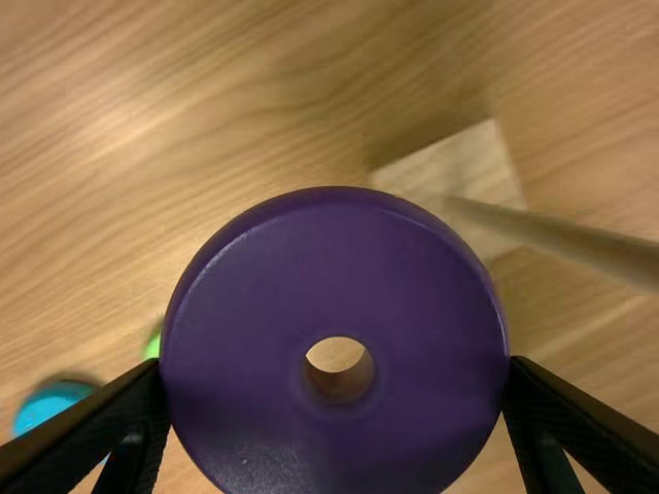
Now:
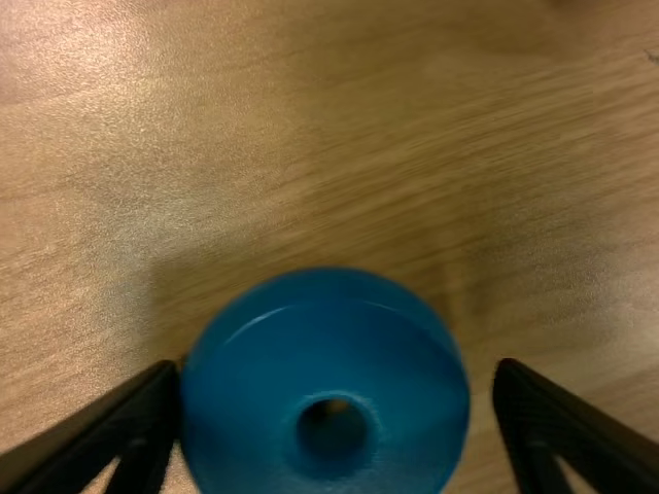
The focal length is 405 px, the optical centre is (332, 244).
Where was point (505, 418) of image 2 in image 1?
on the gripper
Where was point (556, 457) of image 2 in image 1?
on the gripper
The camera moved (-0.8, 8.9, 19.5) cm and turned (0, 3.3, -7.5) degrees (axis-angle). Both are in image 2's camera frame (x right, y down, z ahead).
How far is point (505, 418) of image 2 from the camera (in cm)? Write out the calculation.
Same point in image 1: it moves with the camera, so can't triangulate
Estimated depth ~ 7.7 cm
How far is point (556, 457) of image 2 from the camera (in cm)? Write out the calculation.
Same point in image 1: it moves with the camera, so can't triangulate
Estimated depth ~ 6.3 cm
